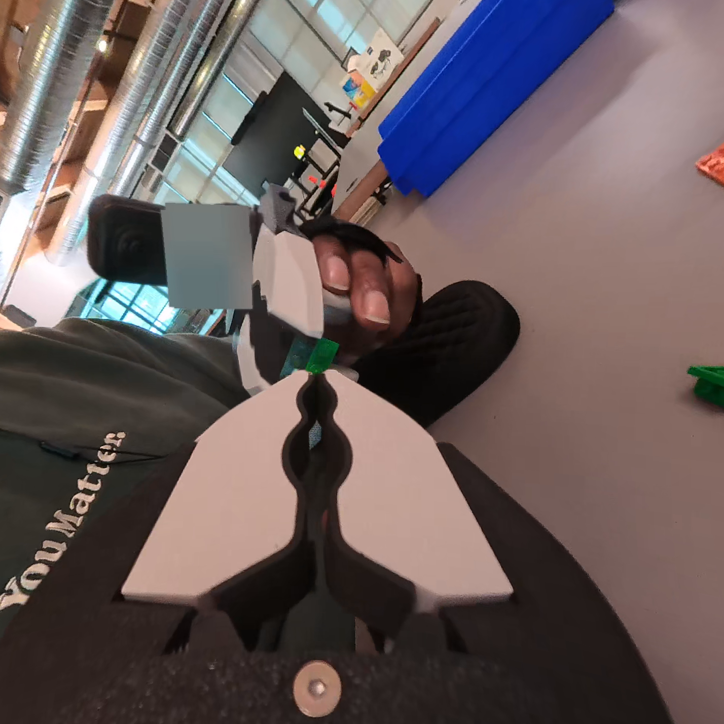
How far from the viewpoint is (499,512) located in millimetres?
79

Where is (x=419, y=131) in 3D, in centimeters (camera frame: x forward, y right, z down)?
(58.3, 6.9, -29.7)

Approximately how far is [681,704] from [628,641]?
3.89 inches

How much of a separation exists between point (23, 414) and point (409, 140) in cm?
55.0

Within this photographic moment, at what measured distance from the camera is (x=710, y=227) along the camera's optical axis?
229 millimetres

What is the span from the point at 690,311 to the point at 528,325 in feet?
0.286

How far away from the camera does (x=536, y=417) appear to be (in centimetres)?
22.6

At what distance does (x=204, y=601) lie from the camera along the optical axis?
5.7cm

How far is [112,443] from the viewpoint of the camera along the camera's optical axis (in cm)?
26.1

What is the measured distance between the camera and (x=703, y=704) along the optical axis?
0.379 feet

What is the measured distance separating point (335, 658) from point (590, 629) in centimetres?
3.8

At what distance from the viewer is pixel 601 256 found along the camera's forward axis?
0.273 metres

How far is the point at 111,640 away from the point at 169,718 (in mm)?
17

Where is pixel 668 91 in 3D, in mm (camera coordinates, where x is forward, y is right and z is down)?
(340, 214, -189)

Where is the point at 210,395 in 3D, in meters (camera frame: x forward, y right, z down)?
(0.379, -0.148, 0.034)

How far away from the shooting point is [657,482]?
0.536 ft

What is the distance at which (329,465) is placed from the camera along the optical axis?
32.8 cm

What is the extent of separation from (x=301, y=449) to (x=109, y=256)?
183 mm
